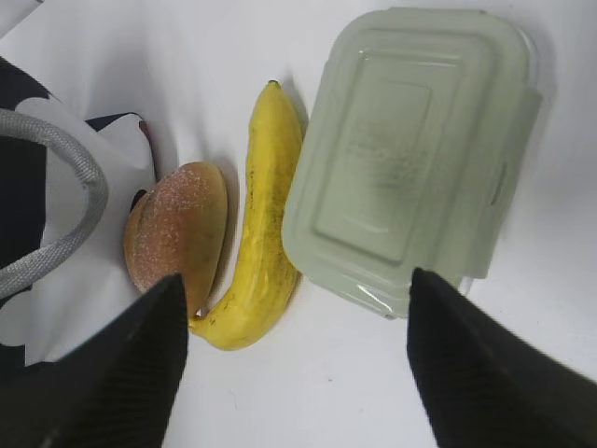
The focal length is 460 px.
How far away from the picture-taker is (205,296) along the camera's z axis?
33.8cm

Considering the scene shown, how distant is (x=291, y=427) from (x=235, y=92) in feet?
0.82

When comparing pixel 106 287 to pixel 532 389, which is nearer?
pixel 532 389

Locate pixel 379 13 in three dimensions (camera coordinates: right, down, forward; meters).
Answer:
(0.041, -0.100, 0.238)

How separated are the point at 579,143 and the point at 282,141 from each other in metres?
0.17

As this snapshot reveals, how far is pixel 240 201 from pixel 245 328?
0.330ft

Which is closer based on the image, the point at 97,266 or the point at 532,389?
the point at 532,389

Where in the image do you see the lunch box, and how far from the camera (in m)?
(409, 158), 0.215 m

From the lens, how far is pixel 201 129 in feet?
1.28

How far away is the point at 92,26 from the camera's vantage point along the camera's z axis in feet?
1.66

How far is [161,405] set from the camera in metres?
0.10

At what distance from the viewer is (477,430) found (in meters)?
0.08

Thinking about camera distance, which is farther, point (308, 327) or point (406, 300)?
point (308, 327)

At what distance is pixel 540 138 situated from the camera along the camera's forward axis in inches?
9.44

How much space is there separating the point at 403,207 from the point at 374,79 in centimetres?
6.7

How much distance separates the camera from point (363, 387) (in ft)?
0.93

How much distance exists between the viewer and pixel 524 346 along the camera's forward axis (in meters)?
0.08

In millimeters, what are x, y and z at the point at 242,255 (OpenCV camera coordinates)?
(-38, 31, 297)
